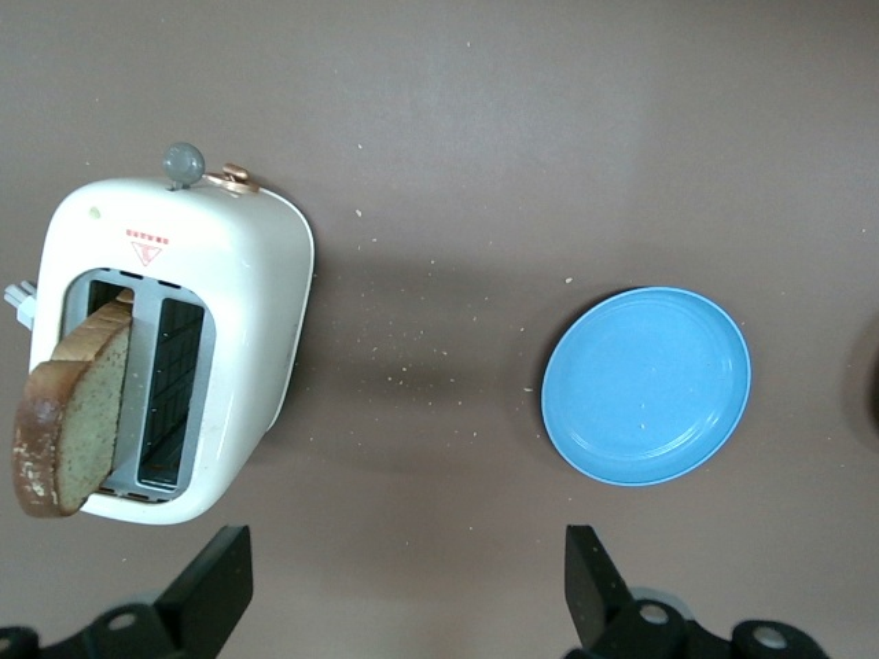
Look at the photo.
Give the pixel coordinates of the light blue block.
Not in this picture
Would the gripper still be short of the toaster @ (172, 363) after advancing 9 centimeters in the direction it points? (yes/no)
Yes
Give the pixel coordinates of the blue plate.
(646, 386)
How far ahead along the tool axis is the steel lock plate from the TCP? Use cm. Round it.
Not visible
